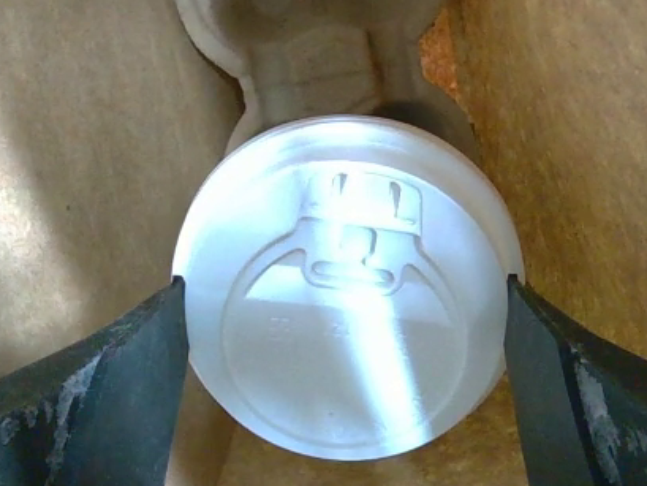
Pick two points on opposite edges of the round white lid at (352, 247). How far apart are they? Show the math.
Physical span ≈ 8.4 cm
Edges: (307, 455), (380, 119)
Apparent span = √((380 − 307)² + (455 − 119)²) = 344 px
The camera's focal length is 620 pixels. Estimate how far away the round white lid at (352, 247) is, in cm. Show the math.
Distance from the camera = focal length × physical span / apparent span = 620 × 8.4 / 344 = 15.1 cm
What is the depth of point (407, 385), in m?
0.148
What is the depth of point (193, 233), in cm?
14.1
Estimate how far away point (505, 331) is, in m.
0.143
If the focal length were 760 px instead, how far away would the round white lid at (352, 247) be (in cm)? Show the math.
Distance from the camera = focal length × physical span / apparent span = 760 × 8.4 / 344 = 18.6 cm
